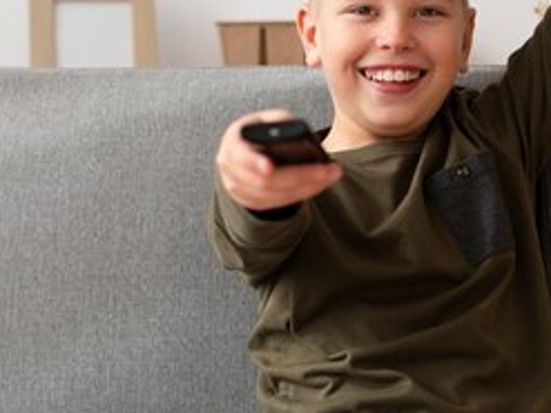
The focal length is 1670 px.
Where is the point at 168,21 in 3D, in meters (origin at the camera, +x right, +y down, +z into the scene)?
(-0.20, -0.35, 3.11)

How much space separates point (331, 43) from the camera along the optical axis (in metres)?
1.68

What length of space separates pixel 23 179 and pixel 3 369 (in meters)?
0.21

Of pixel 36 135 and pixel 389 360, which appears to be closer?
pixel 389 360

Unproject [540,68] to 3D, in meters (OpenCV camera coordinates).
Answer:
(0.28, -0.14, 1.73)

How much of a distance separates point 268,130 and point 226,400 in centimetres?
55

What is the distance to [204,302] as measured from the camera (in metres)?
1.83

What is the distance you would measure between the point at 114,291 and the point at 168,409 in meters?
0.14

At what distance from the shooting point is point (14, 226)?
1.89 m

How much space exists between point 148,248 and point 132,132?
14 centimetres

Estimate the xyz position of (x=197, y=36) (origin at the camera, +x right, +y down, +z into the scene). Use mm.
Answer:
(-145, -316, 3107)

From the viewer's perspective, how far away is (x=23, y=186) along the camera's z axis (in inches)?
74.6

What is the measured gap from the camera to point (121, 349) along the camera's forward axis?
1841 mm

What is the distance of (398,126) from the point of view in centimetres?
166

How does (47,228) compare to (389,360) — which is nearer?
(389,360)

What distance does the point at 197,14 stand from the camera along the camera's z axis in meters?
3.10

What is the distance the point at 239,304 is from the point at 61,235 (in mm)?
221

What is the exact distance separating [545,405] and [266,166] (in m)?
0.44

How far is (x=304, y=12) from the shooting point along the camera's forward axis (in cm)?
176

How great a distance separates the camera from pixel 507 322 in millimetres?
1642
